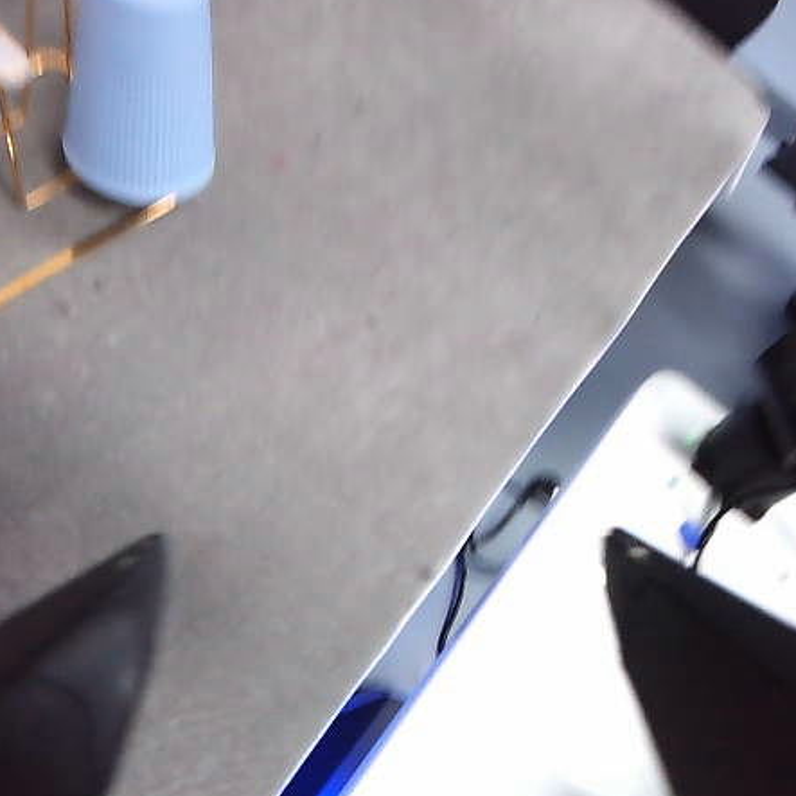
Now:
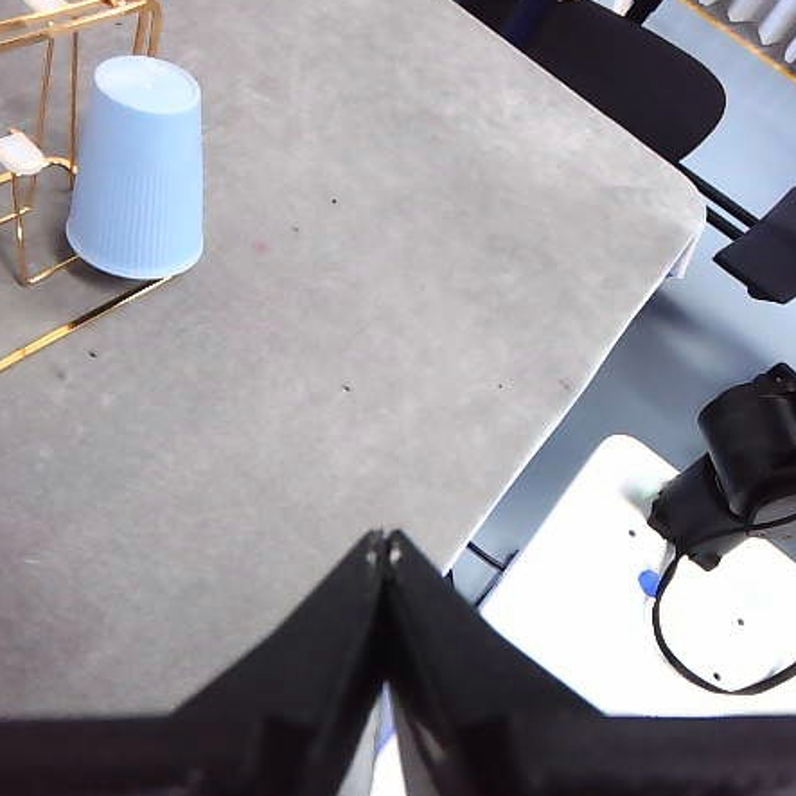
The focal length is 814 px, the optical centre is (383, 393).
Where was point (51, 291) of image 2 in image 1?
[50, 214]
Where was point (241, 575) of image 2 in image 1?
[260, 530]
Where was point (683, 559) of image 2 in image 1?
[730, 511]
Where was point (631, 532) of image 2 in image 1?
[673, 479]
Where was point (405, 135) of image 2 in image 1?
[437, 30]
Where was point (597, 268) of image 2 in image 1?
[645, 185]
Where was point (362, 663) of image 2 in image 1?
on the gripper
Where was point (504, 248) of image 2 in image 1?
[544, 162]
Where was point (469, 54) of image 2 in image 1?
out of view
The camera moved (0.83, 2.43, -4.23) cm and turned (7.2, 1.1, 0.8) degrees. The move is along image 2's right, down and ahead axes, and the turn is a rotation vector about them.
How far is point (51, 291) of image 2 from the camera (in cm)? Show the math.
In image 1: (50, 214)
Lens distortion: small
Without the rotation = (50, 214) rotated by (-7.2, -1.1, -0.8) degrees = (36, 323)
Parallax in y = 323 - 291 = 32 px
Pixels from centre = 323 - 393 = -70 px
Depth = (focal length × move down - pixels from centre × move ahead) / parallax = (814 × 2.43 - (-70) × (-4.23)) / 32 = (1978.02 - 296.1) / 32 = 1681.92 / 32 = 52.6 cm
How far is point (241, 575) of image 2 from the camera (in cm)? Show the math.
In image 1: (260, 530)
Lens distortion: small
Without the rotation = (260, 530) rotated by (-7.2, -1.1, -0.8) degrees = (243, 641)
Parallax in y = 641 - 575 = 66 px
Pixels from centre = 641 - 393 = 248 px
Depth = (focal length × move down - pixels from centre × move ahead) / parallax = (814 × 2.43 - 248 × (-4.23)) / 66 = (1978.02 - (-1049.04)) / 66 = 3027.06 / 66 = 45.9 cm
